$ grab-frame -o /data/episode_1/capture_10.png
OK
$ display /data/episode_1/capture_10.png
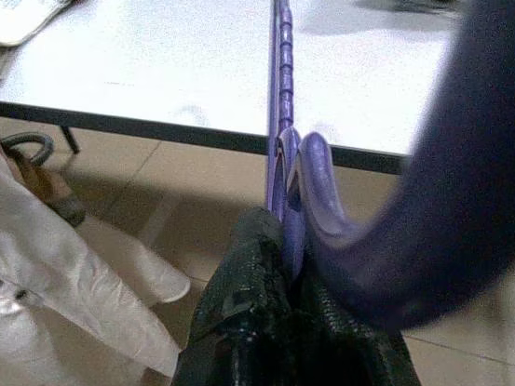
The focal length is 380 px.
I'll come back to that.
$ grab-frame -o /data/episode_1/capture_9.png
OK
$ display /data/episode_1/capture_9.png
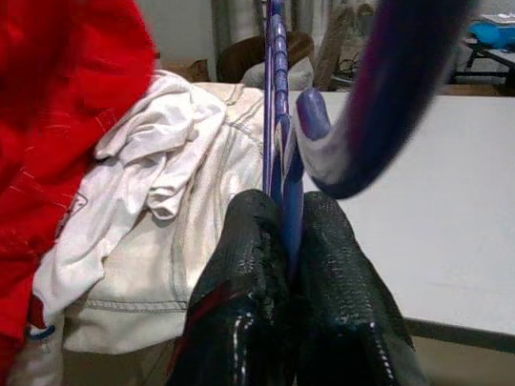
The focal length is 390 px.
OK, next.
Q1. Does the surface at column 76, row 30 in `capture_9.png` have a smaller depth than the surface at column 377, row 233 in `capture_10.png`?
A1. Nope.

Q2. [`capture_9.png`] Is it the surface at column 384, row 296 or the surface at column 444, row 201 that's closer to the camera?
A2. The surface at column 384, row 296.

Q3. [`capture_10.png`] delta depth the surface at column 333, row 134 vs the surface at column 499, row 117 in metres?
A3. 0.194 m.

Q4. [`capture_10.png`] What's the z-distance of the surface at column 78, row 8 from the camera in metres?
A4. 0.432 m.

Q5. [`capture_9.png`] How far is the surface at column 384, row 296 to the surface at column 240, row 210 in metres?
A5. 0.032 m.

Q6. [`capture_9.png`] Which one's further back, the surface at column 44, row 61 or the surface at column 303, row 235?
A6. The surface at column 44, row 61.

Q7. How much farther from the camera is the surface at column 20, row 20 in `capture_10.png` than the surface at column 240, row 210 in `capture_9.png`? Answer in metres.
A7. 0.309 m.

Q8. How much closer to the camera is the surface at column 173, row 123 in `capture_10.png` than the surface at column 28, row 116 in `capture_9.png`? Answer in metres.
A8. 0.106 m.

